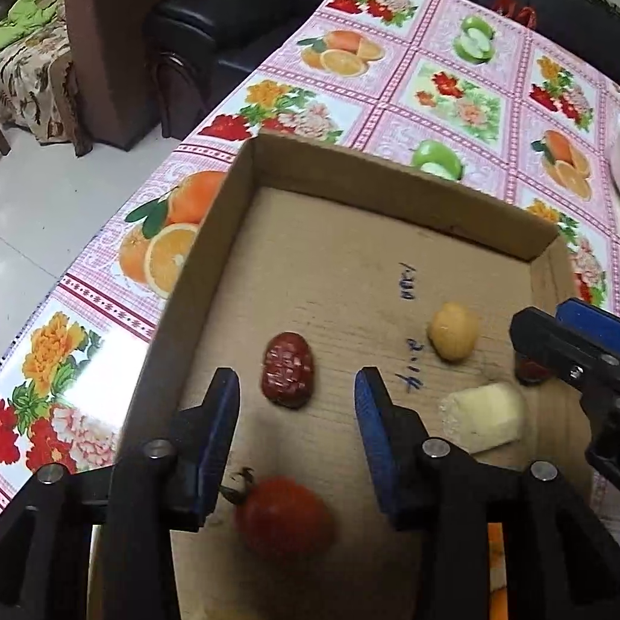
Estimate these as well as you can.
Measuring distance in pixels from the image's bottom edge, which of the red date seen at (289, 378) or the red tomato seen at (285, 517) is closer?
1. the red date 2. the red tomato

2

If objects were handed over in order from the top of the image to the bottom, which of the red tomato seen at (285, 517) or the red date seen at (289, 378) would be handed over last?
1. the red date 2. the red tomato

2

